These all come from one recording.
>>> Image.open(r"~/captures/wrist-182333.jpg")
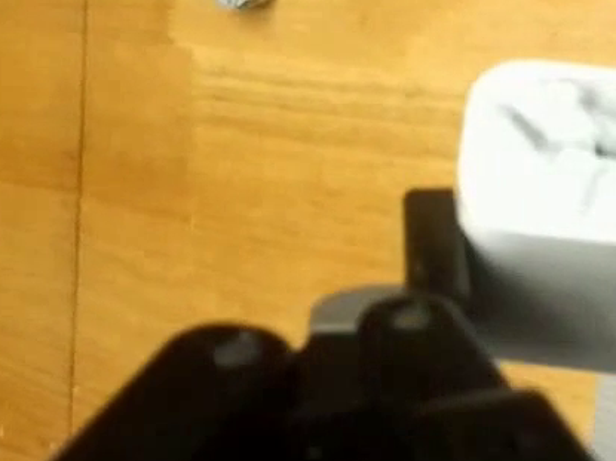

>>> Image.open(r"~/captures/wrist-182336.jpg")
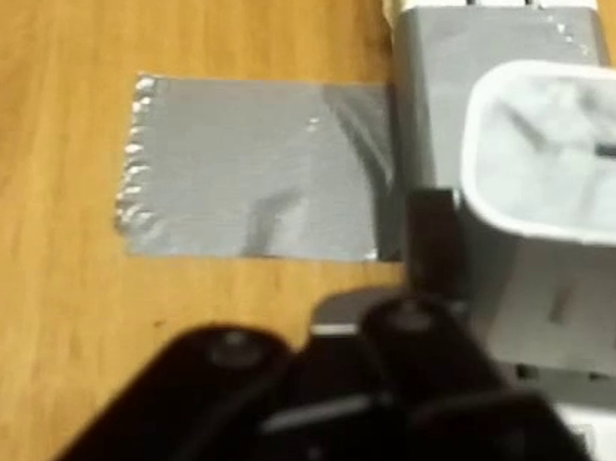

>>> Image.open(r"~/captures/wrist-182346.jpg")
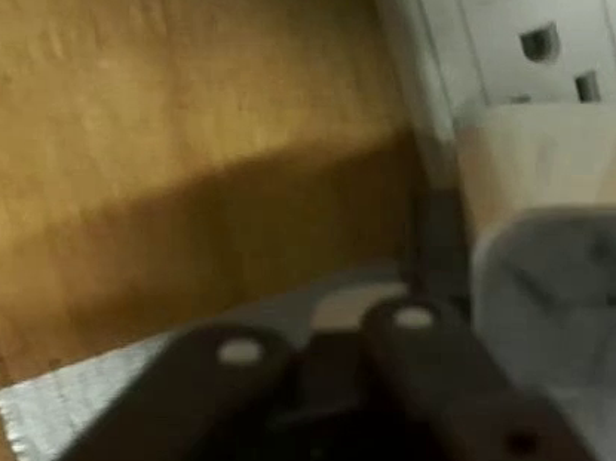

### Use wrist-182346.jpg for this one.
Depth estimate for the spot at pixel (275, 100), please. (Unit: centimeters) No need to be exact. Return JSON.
{"estimate_cm": 21}

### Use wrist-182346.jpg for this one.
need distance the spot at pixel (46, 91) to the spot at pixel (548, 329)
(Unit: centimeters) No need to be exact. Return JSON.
{"estimate_cm": 11}

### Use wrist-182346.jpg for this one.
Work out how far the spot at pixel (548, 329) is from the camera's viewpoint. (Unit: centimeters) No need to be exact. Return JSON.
{"estimate_cm": 14}

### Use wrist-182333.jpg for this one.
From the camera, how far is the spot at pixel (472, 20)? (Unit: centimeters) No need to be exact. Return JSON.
{"estimate_cm": 39}

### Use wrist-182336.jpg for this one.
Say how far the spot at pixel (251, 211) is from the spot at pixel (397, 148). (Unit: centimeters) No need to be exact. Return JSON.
{"estimate_cm": 3}

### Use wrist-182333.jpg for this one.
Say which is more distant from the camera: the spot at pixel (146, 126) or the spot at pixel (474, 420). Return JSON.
{"estimate": "spot at pixel (146, 126)"}

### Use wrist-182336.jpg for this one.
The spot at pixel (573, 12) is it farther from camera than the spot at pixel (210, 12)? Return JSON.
{"estimate": false}

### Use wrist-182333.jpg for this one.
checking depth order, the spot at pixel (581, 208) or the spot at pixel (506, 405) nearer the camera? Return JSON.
{"estimate": "spot at pixel (506, 405)"}

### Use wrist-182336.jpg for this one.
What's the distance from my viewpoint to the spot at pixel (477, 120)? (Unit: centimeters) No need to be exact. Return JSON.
{"estimate_cm": 15}

